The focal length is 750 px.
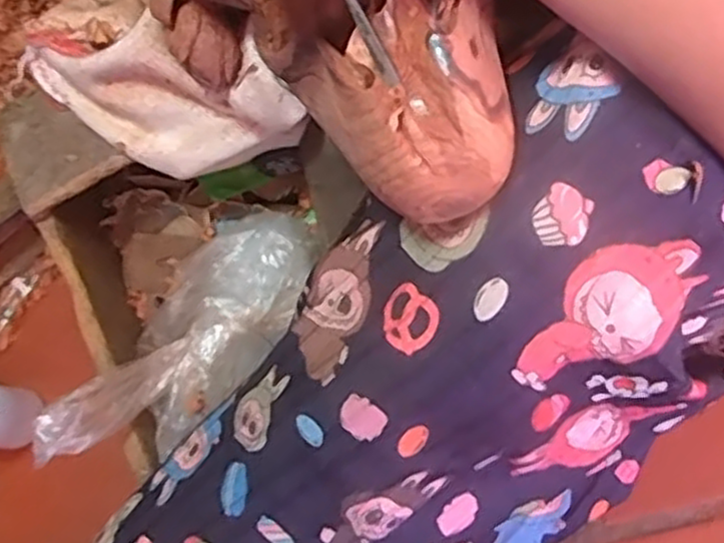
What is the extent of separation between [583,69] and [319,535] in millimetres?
173

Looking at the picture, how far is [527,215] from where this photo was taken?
202 mm

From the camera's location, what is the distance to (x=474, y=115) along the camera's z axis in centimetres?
18.3

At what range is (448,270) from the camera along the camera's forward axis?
0.21 m

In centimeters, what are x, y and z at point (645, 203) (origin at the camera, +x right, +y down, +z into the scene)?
(7.8, -1.9, 20.0)

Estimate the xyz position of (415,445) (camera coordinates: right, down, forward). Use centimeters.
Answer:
(1.7, 5.3, 23.3)

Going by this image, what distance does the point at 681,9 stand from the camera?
0.557 ft

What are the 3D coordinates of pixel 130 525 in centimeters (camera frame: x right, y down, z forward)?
(-9.1, 10.0, 31.6)

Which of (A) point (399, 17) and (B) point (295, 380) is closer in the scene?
(A) point (399, 17)

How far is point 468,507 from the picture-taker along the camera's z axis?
10.32 inches

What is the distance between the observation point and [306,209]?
1.464 ft

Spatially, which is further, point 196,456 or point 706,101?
point 196,456

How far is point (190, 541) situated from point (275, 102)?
0.582ft

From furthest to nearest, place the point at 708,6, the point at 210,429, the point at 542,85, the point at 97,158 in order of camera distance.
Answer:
the point at 97,158 → the point at 210,429 → the point at 542,85 → the point at 708,6

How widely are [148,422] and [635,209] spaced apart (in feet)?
0.83

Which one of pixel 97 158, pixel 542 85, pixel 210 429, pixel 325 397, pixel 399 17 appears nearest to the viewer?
pixel 399 17

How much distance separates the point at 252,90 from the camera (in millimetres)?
328

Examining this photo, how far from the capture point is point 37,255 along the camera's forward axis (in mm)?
508

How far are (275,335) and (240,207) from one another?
90 millimetres

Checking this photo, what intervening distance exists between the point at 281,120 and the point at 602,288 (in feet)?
0.59

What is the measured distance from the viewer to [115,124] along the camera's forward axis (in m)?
0.37

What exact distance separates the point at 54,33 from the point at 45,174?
67 millimetres

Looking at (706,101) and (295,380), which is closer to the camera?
(706,101)
